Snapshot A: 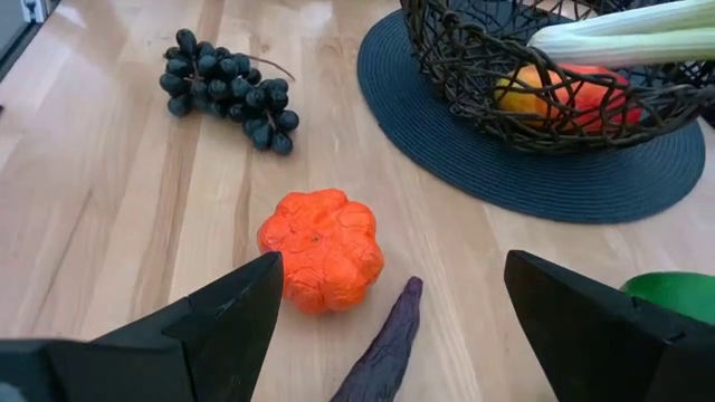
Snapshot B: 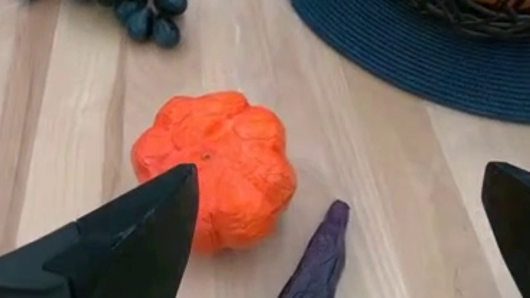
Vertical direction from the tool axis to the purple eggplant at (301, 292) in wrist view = down
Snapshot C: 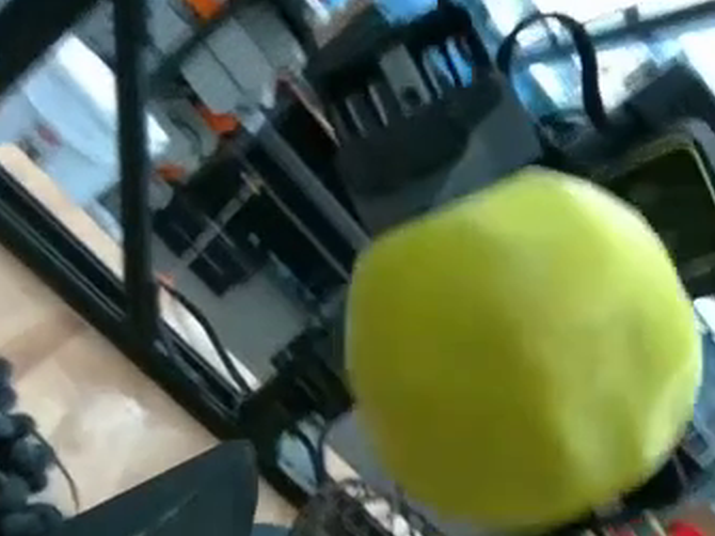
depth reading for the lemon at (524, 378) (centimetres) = 12.1
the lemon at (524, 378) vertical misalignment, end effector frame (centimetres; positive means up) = +0.8
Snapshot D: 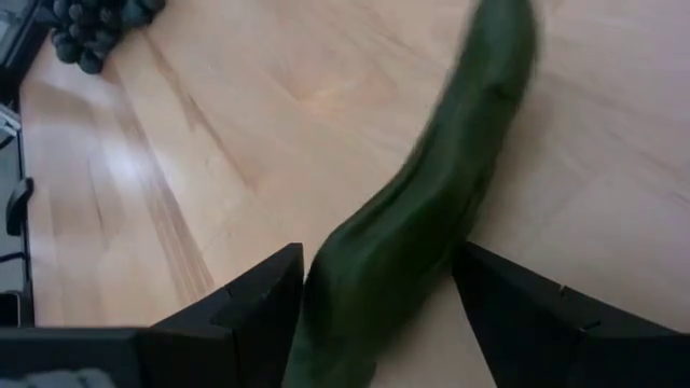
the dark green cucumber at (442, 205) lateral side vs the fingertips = right
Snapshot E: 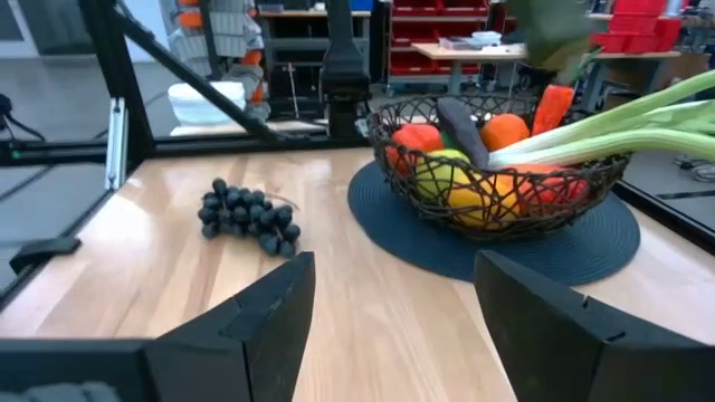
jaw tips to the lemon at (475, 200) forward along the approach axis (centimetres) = 23.9
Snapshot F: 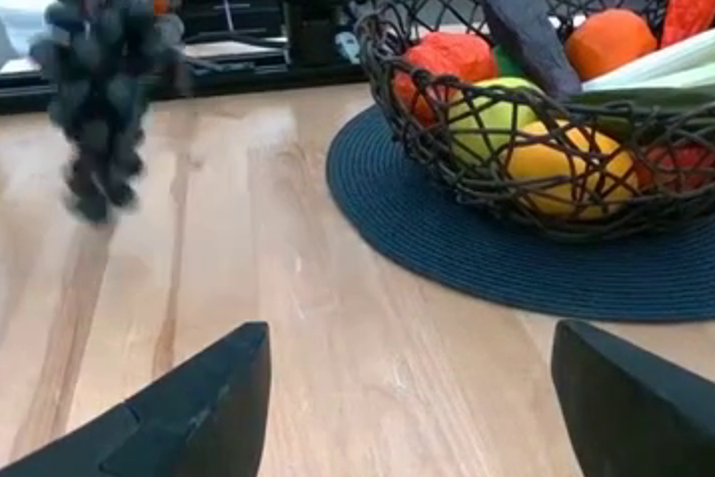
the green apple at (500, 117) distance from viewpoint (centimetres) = 34.5
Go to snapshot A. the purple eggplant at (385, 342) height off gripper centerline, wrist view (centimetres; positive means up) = -9.2
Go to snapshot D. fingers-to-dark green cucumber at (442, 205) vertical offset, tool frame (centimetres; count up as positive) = +1.8
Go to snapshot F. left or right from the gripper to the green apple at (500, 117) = right
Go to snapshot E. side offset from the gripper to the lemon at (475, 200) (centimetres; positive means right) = +10.4
